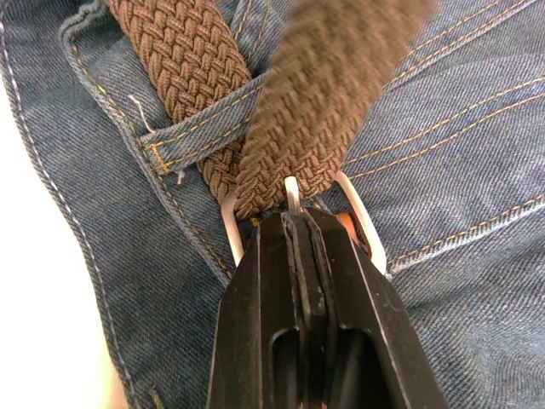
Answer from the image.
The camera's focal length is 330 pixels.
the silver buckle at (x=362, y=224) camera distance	9 cm
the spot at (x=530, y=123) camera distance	11 cm
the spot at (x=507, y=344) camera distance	10 cm
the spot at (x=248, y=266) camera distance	7 cm
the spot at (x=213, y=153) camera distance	10 cm
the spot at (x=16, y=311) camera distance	10 cm
